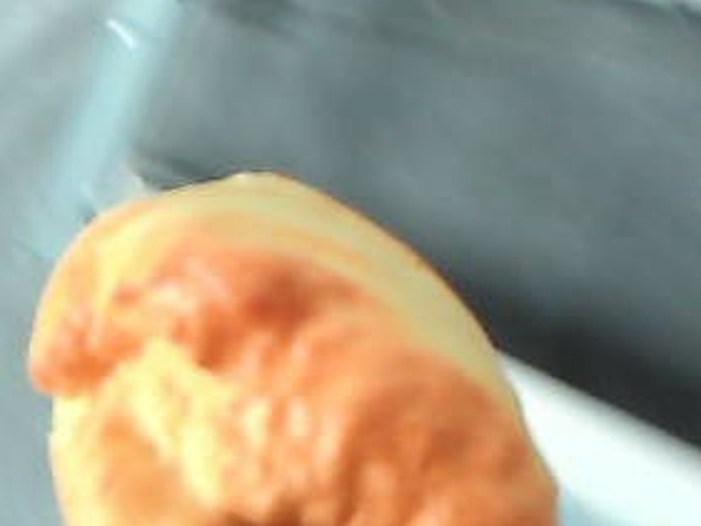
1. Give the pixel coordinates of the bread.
293,444
